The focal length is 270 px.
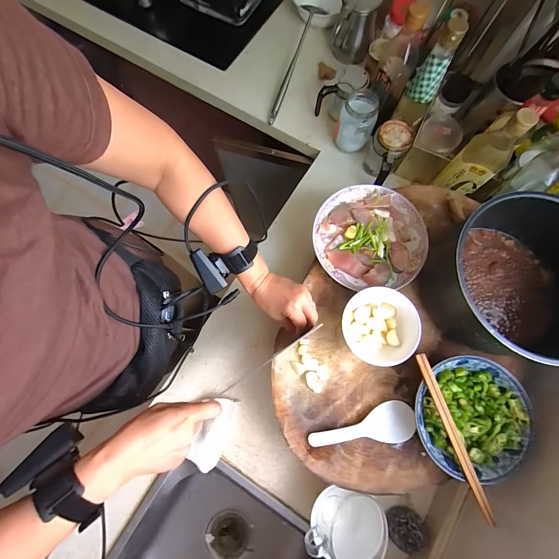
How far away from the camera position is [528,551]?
0.354 meters

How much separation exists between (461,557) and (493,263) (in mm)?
474

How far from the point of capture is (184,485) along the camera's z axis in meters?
0.678

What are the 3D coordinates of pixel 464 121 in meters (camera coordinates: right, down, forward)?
(0.391, -0.334, 0.576)

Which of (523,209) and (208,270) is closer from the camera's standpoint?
(208,270)

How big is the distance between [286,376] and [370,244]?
0.272 metres

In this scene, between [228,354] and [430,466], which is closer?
[430,466]

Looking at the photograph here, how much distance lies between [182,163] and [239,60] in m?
0.621

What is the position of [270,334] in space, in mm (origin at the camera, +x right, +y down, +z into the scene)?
(-20, 116, 569)

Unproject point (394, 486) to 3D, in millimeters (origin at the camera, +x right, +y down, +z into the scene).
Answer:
(182, 325, 430)

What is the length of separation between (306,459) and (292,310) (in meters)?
0.249

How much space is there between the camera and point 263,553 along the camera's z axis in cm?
65.9

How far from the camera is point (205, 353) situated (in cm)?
56.0

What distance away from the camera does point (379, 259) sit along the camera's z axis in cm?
47.9

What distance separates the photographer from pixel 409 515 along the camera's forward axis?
47.7 cm

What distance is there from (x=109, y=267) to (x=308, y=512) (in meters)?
0.541

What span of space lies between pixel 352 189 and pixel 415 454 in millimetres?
462

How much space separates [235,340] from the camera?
56.9 cm

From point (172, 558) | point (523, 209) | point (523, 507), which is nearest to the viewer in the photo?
point (523, 507)

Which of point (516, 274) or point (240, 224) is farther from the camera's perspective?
point (516, 274)

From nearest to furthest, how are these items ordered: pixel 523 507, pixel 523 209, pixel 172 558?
pixel 523 507
pixel 523 209
pixel 172 558

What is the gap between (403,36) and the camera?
1.590ft

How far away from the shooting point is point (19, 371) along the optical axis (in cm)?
21.2
